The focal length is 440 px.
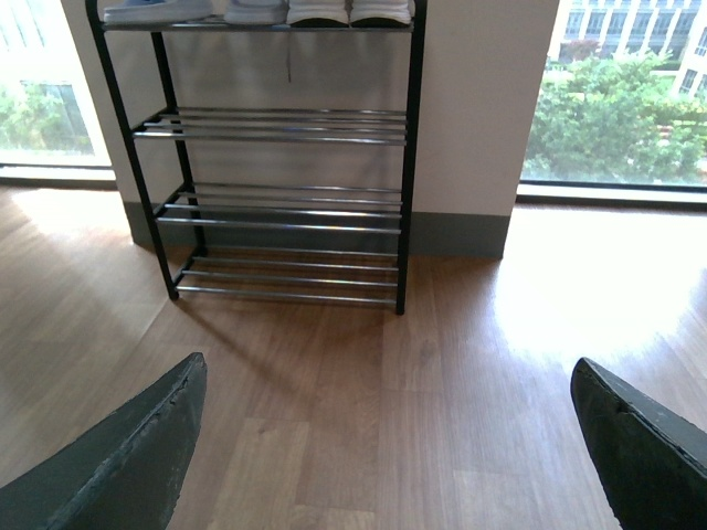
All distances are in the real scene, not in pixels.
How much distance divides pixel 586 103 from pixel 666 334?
70.7 cm

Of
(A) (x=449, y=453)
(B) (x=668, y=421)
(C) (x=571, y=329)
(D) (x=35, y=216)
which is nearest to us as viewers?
(B) (x=668, y=421)

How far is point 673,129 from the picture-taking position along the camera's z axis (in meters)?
1.252

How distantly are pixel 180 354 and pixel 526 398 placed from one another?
2.024 ft

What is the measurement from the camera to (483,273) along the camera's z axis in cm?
105.5

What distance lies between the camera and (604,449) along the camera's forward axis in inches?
3.34

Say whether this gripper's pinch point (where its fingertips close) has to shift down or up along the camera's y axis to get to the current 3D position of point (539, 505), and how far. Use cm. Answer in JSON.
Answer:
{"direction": "down", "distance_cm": 29.3}

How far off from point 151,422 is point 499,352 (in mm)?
817

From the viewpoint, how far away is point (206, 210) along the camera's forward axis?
107.4 cm

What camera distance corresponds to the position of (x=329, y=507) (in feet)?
1.919

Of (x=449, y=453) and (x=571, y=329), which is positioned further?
(x=571, y=329)

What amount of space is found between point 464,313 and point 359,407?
331mm

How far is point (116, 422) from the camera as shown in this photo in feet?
0.241

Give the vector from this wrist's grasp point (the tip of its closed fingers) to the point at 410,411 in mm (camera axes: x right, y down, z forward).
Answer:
(84, 206, 612)

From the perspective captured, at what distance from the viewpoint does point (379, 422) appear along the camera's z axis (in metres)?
0.695

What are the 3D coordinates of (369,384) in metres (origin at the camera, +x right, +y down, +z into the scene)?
(0.027, 0.197, 0.758)

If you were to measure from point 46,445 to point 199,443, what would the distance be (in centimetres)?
22.7

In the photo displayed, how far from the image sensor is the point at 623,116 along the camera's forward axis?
4.081 ft

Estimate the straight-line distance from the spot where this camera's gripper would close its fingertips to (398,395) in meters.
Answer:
0.668

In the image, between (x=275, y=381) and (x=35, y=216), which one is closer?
(x=275, y=381)

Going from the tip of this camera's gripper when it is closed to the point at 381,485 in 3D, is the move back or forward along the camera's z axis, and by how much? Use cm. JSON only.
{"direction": "forward", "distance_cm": 51.0}

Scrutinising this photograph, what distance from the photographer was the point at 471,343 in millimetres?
842

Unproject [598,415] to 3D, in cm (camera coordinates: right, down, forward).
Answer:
(4.9, 2.9, 8.7)

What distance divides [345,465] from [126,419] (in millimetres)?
618

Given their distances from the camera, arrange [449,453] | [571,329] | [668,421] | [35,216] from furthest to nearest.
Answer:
1. [35,216]
2. [571,329]
3. [449,453]
4. [668,421]

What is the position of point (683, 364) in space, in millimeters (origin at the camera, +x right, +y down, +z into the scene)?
(600, 172, 793)
